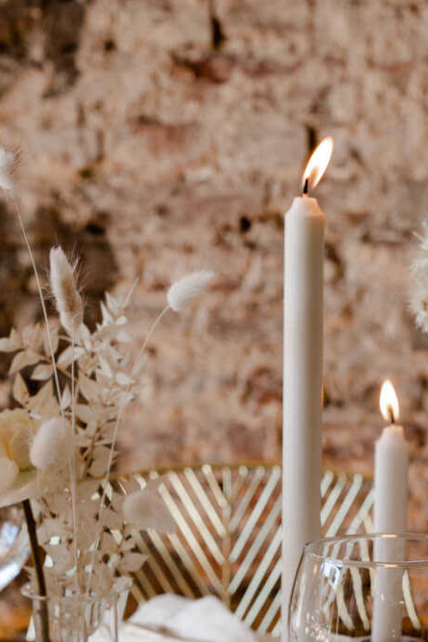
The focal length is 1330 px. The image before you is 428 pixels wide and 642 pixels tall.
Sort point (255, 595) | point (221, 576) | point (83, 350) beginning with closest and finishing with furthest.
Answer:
point (83, 350), point (255, 595), point (221, 576)

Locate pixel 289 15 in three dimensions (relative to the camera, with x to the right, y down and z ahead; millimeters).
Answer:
(143, -581, 2649)

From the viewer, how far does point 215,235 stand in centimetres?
266

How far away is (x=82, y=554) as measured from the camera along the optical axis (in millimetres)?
860

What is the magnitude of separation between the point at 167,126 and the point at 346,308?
0.50m

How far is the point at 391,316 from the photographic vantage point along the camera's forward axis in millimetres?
2642

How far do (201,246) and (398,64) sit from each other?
51 centimetres

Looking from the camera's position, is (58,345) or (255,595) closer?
(255,595)

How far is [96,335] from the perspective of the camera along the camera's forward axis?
847 mm

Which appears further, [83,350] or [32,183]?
[32,183]

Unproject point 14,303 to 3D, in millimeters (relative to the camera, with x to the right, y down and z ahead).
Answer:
(-397, -35, 2659)

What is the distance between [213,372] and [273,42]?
0.64m

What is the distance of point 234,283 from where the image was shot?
2652 millimetres

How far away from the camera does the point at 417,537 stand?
0.73m

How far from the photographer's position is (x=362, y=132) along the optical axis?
2.65m

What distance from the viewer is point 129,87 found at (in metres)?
2.65

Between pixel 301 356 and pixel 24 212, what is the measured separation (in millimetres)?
1879

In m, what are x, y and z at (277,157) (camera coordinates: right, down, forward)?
(0.12, -0.31, 2.65)

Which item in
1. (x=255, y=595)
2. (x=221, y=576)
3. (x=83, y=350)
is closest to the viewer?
(x=83, y=350)

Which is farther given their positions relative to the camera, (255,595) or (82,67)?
(82,67)

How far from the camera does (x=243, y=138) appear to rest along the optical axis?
2655mm

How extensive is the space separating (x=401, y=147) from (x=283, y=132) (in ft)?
0.75

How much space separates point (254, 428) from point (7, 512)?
61.5 inches
